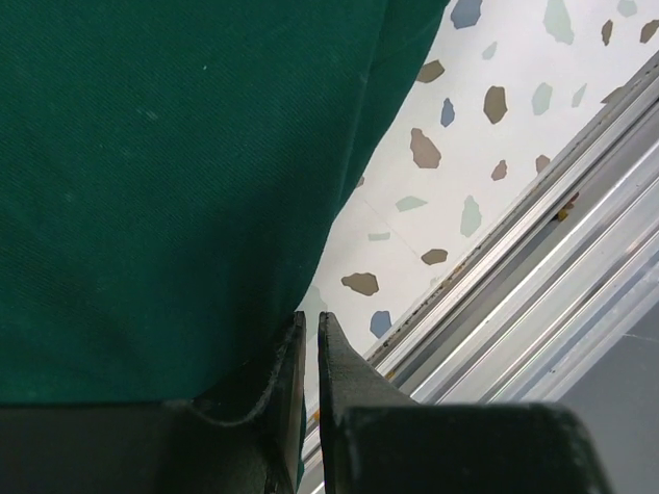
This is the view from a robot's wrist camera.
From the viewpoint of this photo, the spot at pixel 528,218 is 21.7 cm away.
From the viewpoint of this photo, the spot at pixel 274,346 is 10.8 cm away.
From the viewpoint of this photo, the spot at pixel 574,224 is 21.7 cm away.
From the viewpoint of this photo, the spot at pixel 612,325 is 24.3 cm away.
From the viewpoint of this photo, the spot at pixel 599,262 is 22.8 cm away.
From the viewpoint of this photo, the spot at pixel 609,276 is 23.3 cm away.
